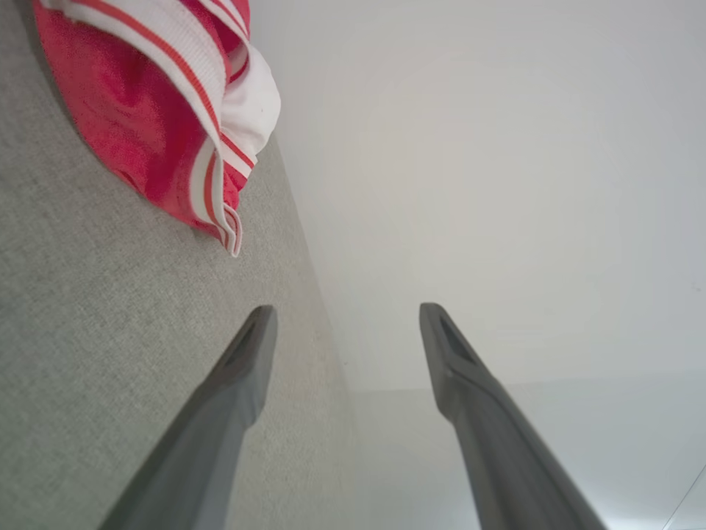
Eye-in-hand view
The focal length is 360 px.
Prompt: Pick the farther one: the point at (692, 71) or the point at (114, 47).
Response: The point at (692, 71) is farther.

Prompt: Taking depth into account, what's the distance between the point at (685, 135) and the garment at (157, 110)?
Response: They're about 63.3 cm apart.

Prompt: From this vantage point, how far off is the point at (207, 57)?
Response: The point at (207, 57) sits about 12.2 cm away.

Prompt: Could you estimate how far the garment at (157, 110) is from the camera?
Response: The camera is 13.4 cm from the garment at (157, 110).

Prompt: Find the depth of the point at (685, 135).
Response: Somewhere near 46.5 cm.

